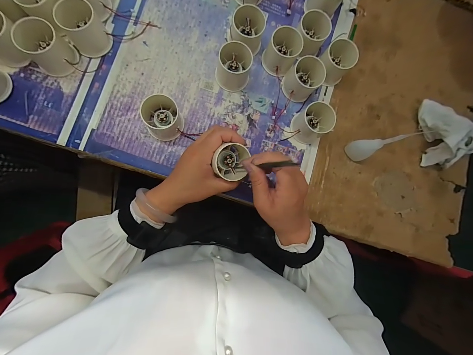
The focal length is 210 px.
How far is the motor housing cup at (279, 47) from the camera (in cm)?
35.0
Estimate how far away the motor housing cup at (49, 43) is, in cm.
29.9
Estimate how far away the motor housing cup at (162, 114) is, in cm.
31.5
